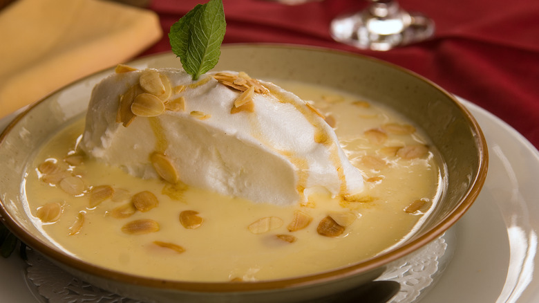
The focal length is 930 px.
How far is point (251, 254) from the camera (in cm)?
34.3
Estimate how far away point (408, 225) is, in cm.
35.9
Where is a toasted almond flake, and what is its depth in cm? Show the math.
Position in the image: (126, 106)
Edges: (121, 123), (134, 85)
Span in the image = √((134 - 121)² + (123 - 85)²) = 40 px
Real span ≈ 1.6 cm
Depth = focal length · real span / span in the image = 930 · 1.6 / 40 = 37.2 cm
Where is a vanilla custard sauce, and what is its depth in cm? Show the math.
Position in the image: (234, 216)
Edges: (41, 227), (441, 185)
Span in the image = √((441 - 41)² + (227 - 185)²) = 402 px
Real span ≈ 15.8 cm
Depth = focal length · real span / span in the image = 930 · 15.8 / 402 = 36.6 cm
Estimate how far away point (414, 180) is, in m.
0.385
